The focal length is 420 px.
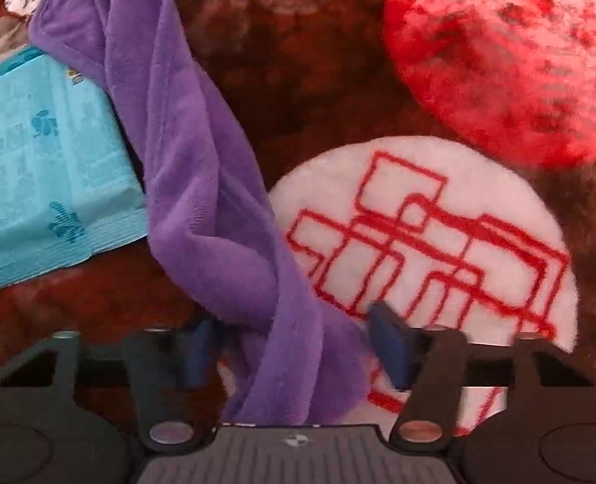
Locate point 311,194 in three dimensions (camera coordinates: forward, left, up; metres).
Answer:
(0.179, -0.006, 0.020)

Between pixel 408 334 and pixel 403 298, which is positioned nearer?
pixel 408 334

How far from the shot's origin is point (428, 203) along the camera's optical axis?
0.17m

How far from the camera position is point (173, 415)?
2.49 inches

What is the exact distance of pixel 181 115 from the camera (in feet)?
0.45

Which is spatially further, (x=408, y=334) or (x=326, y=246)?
(x=326, y=246)

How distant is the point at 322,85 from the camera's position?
18.2cm

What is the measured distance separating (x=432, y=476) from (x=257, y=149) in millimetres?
157

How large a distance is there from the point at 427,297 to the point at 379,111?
0.08 m

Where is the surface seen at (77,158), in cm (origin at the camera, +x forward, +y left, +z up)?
(17.2, 10.0, 3.6)

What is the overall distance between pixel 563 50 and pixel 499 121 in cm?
5.8

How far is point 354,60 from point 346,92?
0.02 meters

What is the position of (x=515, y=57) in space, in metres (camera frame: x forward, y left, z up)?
(0.168, -0.103, 0.085)

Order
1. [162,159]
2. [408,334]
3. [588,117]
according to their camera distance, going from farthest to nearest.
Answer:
1. [588,117]
2. [162,159]
3. [408,334]

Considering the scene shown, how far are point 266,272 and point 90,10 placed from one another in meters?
0.18

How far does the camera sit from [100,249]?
0.17 meters

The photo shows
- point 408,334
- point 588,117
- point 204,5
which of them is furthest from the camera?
point 204,5

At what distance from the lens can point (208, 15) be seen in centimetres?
19.4

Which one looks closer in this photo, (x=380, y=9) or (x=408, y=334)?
(x=408, y=334)

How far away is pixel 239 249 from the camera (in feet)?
0.41

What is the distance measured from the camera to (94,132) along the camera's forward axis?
17.7 cm

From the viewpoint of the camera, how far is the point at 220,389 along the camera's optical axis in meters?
0.16

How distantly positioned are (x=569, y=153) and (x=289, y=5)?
5.99 inches
